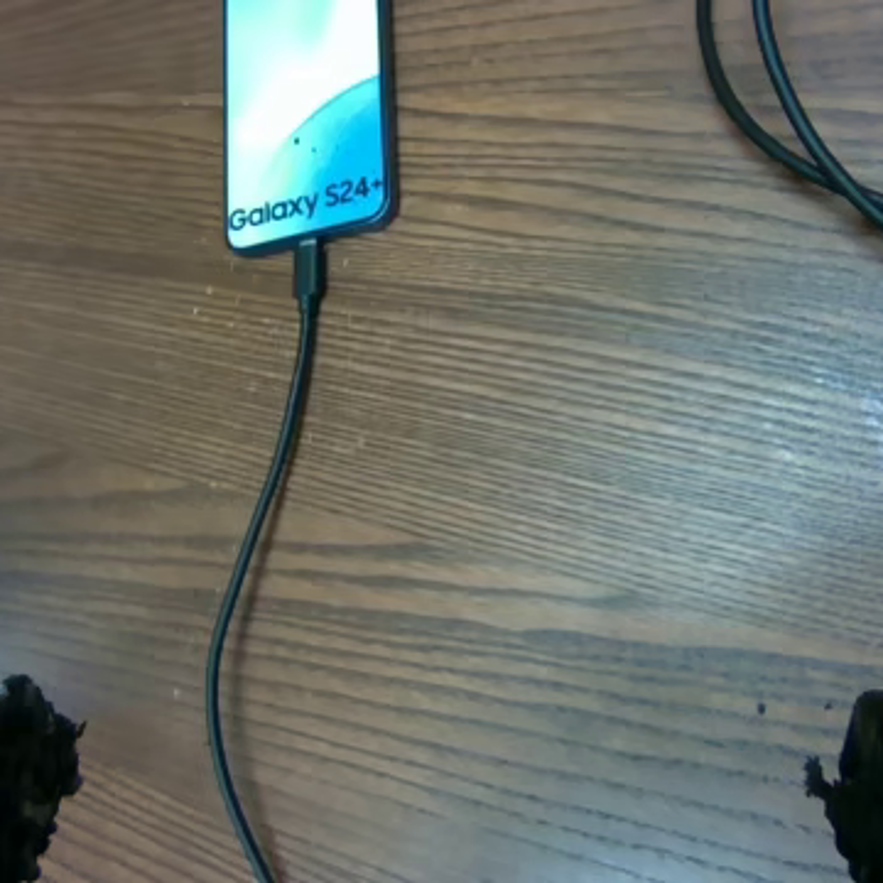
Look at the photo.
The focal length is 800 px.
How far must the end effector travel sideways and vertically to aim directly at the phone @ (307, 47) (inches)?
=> 2.5 inches to the left and 3.2 inches up
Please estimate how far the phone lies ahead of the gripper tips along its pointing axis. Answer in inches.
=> roughly 10.9 inches
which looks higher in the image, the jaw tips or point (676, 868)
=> the jaw tips
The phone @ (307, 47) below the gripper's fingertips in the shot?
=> no
